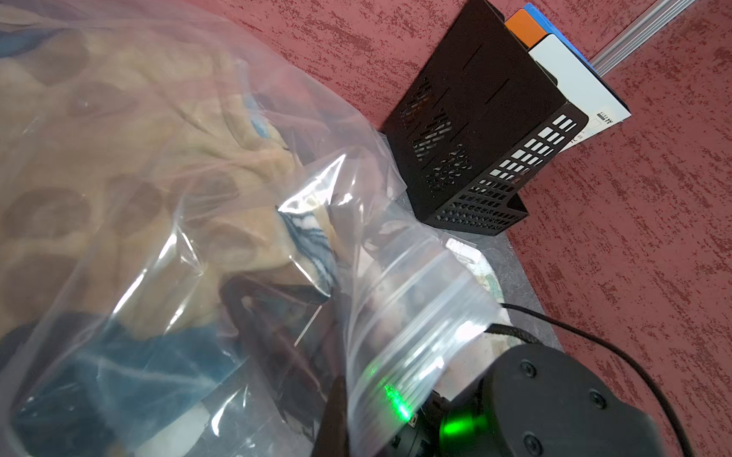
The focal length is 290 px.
Of pixel x=662, y=16 and pixel x=357, y=44, which sits deeper in the scene? -> Pixel x=662, y=16.
Does pixel x=687, y=232 or pixel x=535, y=164 sit farther from the camera? -> Pixel x=687, y=232.
How far is it from pixel x=687, y=232 over to pixel x=632, y=244? -> Approx. 76 mm.
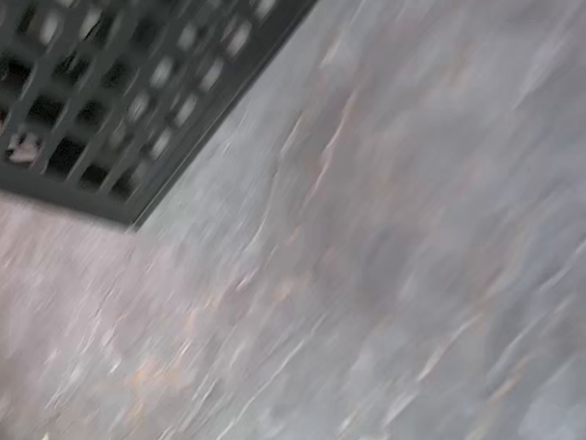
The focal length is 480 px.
Does pixel x=66, y=380 or pixel x=489, y=342 sit farther from the camera? -> Pixel x=66, y=380.
How far is it from pixel x=473, y=204 over to pixel x=66, y=380? -> Approx. 245 mm.
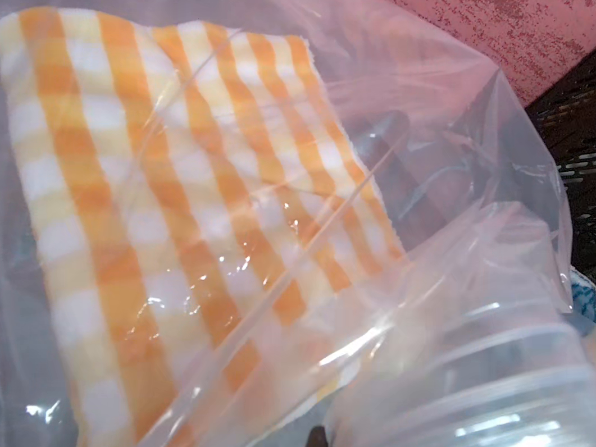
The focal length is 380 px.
Does pixel x=17, y=426 or pixel x=549, y=16 sit farther from the camera? -> Pixel x=549, y=16.
How far is it from pixel x=549, y=16 over to pixel x=4, y=228? -> Approx. 568 mm.
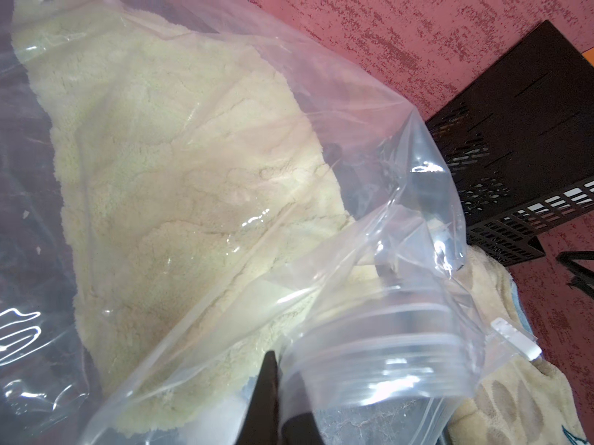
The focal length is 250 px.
Does pixel x=60, y=319 or pixel x=260, y=411 sit farther from the camera? -> Pixel x=60, y=319.
How far is it from pixel x=48, y=161 over to pixel x=542, y=81? -> Approx. 646 mm.
